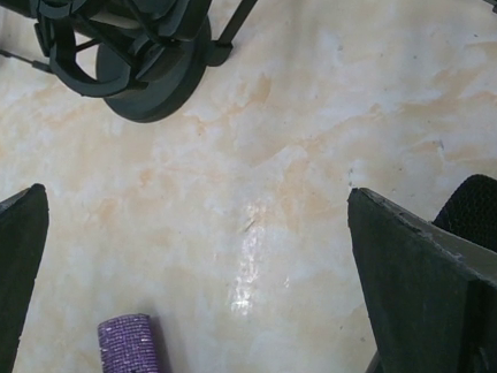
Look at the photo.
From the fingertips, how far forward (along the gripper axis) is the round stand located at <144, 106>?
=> About 17.7 cm.
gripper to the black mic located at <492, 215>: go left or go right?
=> right
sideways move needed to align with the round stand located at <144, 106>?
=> Estimate: 4.6 cm to the left.
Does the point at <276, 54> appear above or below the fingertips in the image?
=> The point at <276, 54> appears above the fingertips in the image.
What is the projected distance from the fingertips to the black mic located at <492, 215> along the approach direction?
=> Close to 2.3 cm.
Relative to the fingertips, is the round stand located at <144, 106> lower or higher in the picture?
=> In the picture, the round stand located at <144, 106> appears higher than the fingertips.
